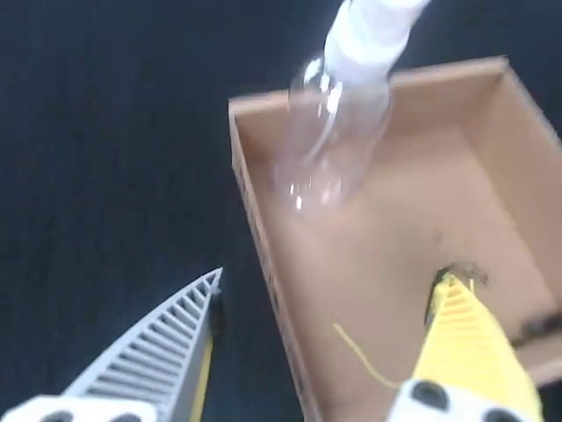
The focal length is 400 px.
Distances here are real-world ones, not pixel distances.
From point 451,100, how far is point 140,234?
0.185 metres

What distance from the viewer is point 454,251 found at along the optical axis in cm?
22.1

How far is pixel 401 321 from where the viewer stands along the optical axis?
0.205 m

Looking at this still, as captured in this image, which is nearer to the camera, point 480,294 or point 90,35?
point 480,294

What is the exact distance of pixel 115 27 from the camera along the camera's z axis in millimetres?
263

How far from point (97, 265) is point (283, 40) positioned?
0.182 m

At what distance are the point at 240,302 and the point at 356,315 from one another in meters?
0.060

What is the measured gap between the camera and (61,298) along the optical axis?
19.4 cm

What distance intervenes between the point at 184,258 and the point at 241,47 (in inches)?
5.74

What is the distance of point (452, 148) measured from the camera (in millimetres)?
245

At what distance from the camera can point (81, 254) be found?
20.2 cm

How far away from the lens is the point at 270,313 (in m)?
0.201

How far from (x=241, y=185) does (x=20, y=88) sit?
14.9 cm

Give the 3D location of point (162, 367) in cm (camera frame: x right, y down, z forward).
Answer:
(-2.3, 3.4, 8.6)

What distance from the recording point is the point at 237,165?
0.692 feet

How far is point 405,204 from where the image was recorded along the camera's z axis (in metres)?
0.229

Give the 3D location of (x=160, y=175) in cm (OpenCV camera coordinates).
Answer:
(-6.1, -1.7, 22.3)

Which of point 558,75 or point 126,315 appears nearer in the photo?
point 126,315

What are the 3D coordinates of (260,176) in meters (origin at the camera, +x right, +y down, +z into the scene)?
(-0.006, -0.017, 0.229)

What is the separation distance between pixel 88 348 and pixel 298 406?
101 millimetres

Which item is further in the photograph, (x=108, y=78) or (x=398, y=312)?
(x=108, y=78)
